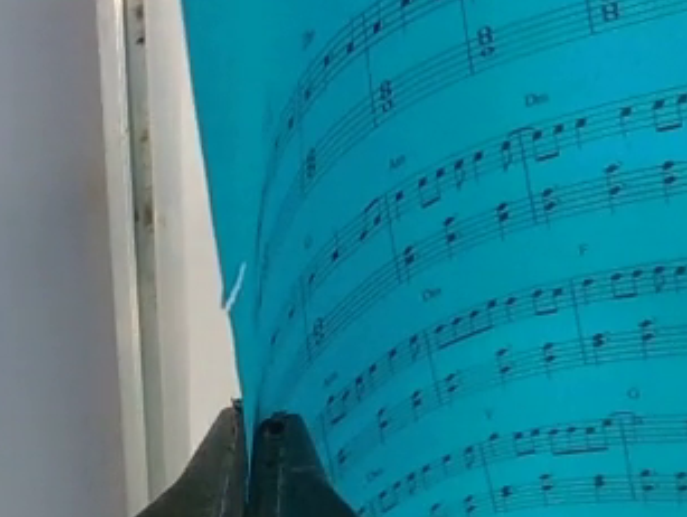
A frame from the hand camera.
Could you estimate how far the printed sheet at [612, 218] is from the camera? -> 192 millimeters
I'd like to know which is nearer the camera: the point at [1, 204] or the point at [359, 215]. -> the point at [359, 215]
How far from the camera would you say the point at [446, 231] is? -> 194 millimeters
